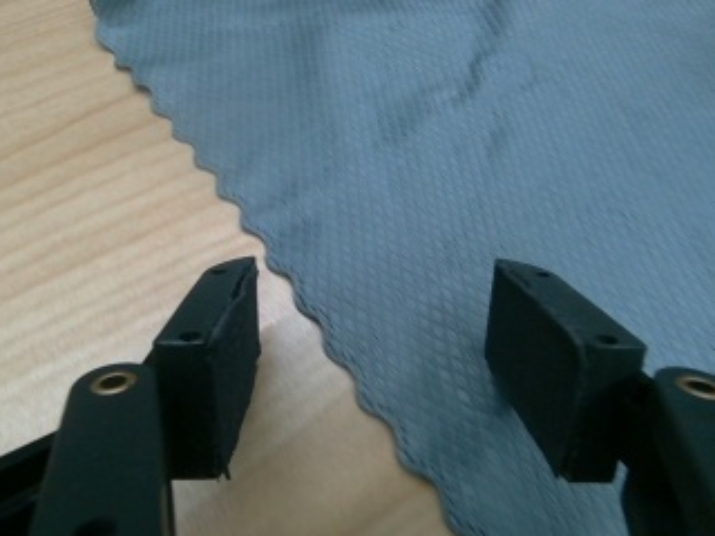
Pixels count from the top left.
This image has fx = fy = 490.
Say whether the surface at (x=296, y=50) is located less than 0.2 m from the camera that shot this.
Yes
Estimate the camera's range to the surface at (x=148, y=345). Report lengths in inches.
Roughly 4.2 in
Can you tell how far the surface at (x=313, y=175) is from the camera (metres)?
Roughly 0.135 m
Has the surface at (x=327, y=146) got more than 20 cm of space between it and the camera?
No
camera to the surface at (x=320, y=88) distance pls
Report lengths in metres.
Roughly 0.154 m
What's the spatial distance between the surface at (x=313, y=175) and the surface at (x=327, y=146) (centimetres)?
Roughly 1.2 cm
